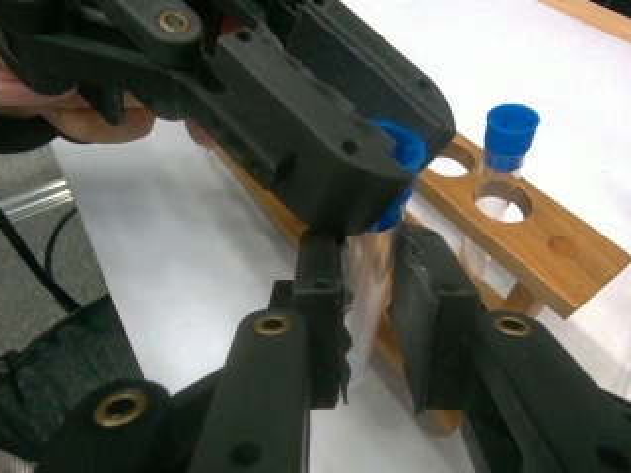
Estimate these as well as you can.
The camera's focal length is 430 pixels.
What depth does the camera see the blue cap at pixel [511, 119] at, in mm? 144
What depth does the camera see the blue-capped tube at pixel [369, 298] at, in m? 0.095
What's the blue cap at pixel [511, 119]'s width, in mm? 16
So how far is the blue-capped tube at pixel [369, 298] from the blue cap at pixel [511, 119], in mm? 90
